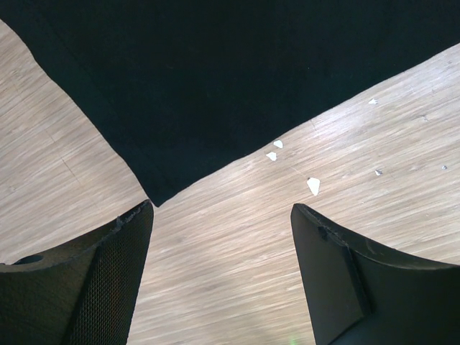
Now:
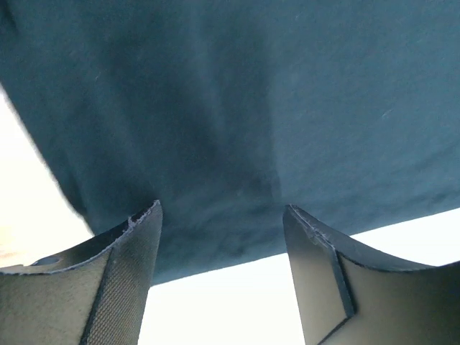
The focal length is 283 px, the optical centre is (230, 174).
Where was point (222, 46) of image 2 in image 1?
out of view
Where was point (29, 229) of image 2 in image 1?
out of view
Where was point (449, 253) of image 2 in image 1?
out of view
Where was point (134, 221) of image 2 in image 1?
on the gripper
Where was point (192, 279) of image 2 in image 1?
out of view
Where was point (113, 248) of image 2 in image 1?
on the gripper
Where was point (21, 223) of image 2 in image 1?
out of view
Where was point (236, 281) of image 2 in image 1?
out of view
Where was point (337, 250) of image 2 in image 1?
on the gripper
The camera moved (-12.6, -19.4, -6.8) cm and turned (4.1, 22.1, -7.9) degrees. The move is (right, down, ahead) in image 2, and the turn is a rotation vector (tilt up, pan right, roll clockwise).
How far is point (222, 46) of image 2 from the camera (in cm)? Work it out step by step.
Same point in image 1: out of view, so can't triangulate
Estimated depth ≈ 12.1 cm
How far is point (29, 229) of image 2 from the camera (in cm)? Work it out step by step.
Same point in image 1: out of view, so can't triangulate
Estimated depth ≈ 14.2 cm
